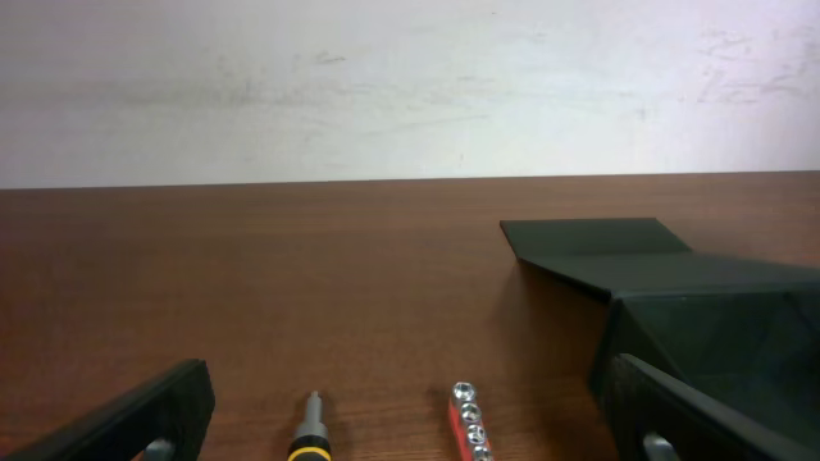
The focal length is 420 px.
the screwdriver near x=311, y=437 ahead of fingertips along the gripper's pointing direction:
9.4cm.
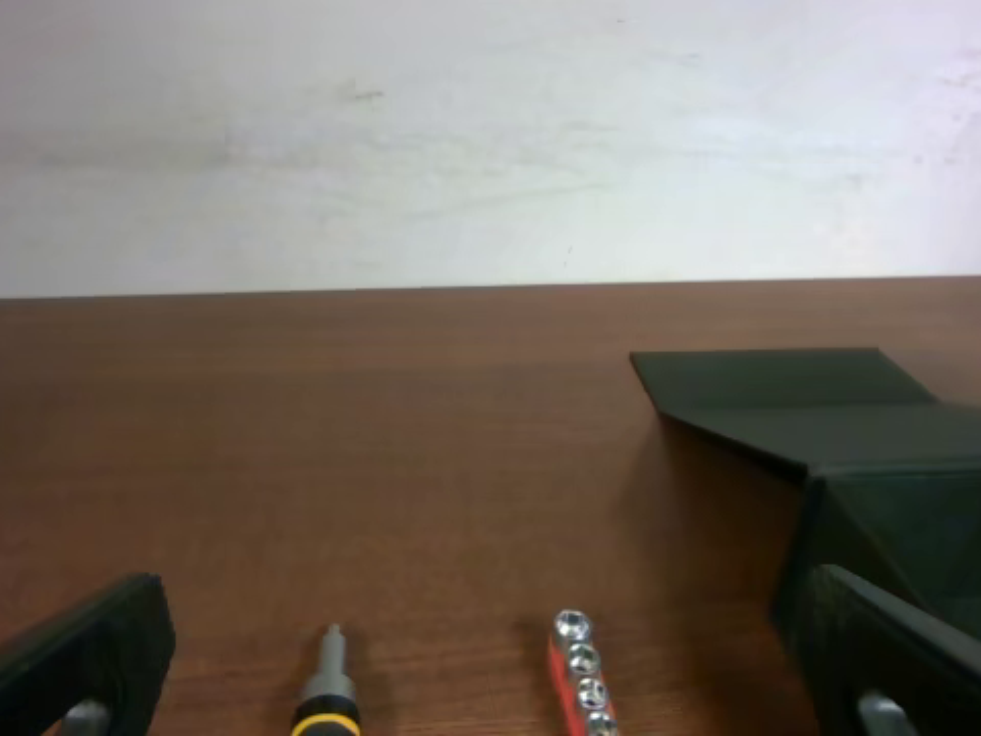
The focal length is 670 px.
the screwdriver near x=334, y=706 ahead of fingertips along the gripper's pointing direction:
9.1cm.
